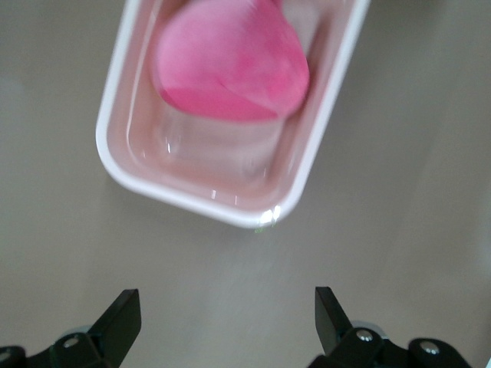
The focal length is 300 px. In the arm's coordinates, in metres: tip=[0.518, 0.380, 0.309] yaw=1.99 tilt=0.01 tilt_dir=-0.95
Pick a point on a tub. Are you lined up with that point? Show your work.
Tub: at (231, 211)
Where the gripper would land: (237, 221)
Gap right in the picture ≈ -0.006 m
Gap up in the picture ≈ 0.011 m
Picture right, in the arm's axes = (cos(yaw), sin(yaw)) = (cos(1.99), sin(1.99)) = (-0.407, 0.913)
Picture up, in the arm's axes = (-sin(yaw), cos(yaw)) = (-0.913, -0.407)
Move = gap right × picture right + gap up × picture up = -0.006 × (-0.407, 0.913) + 0.011 × (-0.913, -0.407) = (-0.008, -0.010) m
Goal = tip + move = (0.518, 0.380) + (-0.008, -0.010) = (0.510, 0.370) m
Length of the move = √((-0.008)² + (-0.010)²) = 0.013 m
Lined up (within 0.02 m)? 0.013 < 0.02, so yes
